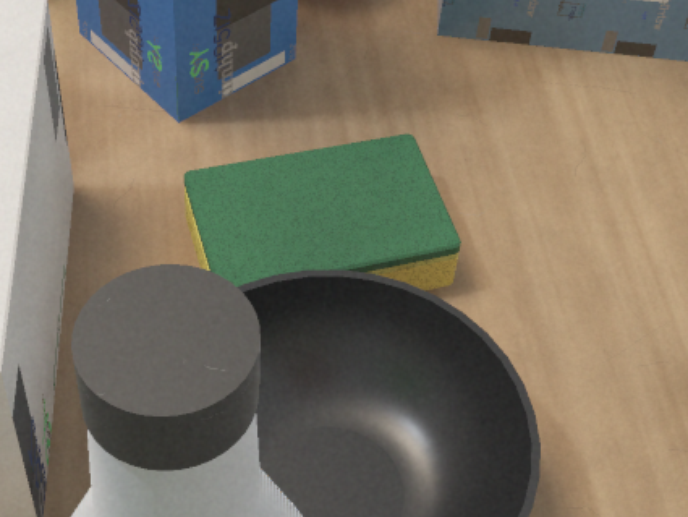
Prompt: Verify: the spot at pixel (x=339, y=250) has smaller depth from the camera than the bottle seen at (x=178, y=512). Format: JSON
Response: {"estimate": false}

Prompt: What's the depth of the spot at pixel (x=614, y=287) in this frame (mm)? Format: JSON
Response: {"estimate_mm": 522}

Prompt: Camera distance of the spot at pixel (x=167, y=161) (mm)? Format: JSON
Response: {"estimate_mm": 549}

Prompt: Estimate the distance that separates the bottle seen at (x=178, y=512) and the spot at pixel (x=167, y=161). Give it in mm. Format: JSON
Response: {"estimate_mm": 331}

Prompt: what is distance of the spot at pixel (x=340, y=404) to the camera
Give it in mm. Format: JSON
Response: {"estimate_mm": 475}

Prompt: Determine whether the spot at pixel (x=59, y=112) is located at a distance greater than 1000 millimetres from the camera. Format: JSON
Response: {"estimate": false}

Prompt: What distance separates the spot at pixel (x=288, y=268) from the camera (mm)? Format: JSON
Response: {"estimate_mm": 484}

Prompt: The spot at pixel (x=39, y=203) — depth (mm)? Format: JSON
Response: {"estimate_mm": 440}

